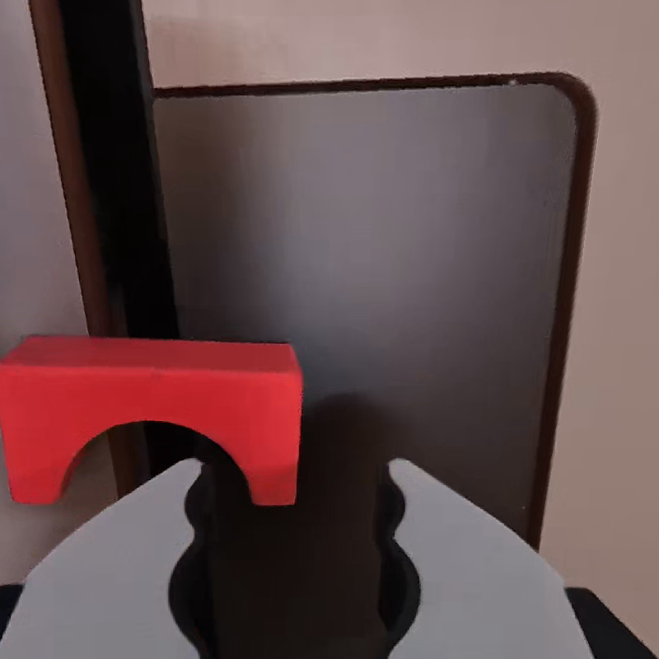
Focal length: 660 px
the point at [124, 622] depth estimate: 79 mm
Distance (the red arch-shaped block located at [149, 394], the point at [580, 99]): 113 mm
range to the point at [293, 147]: 158 mm
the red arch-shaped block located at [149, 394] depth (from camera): 132 mm
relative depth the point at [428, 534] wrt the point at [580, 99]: -66 mm
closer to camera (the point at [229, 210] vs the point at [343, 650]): the point at [229, 210]
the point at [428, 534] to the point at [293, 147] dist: 92 mm
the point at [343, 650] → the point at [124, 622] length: 126 mm
